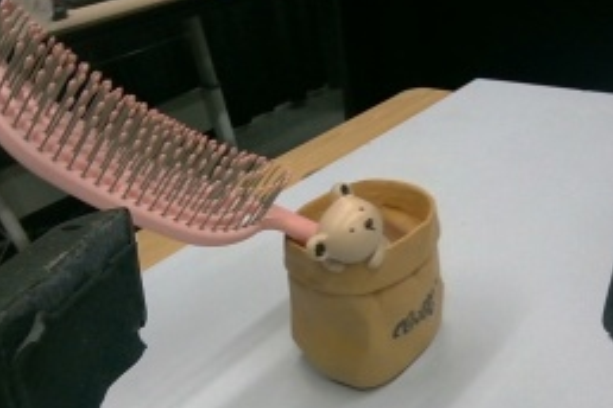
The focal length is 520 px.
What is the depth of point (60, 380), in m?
0.071
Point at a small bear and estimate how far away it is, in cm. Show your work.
Position in the image: (345, 226)
Endpoints: (335, 268), (369, 203)
Apparent size = sqrt((369 - 335)^2 + (268 - 203)^2) = 73 px
True size: about 3.1 cm
Distance = focal length * true size / apparent size = 520 * 3.1 / 73 = 22.1 cm
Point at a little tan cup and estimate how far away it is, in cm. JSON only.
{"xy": [369, 283], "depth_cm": 22.6}
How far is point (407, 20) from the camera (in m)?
1.400
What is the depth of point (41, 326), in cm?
6.8
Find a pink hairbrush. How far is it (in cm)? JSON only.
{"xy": [115, 141], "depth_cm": 18.1}
